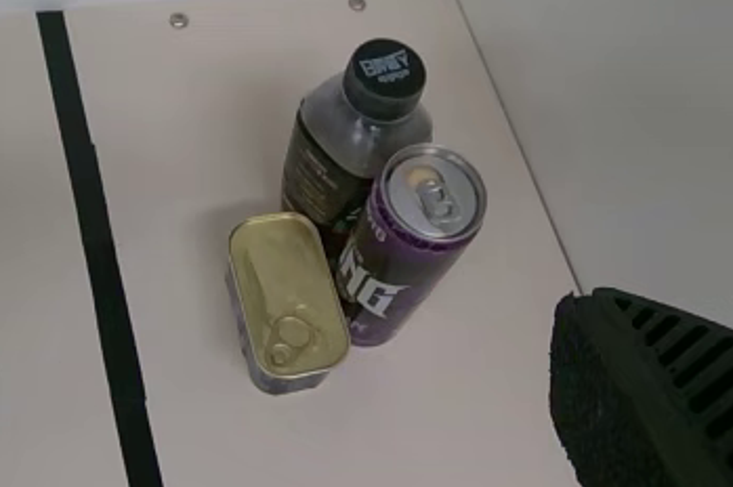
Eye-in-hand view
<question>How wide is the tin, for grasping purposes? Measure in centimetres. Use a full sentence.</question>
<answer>The tin is roughly 5.6 cm across.</answer>
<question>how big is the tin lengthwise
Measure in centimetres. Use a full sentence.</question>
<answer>The longest side of the tin is approximately 10.1 cm.</answer>
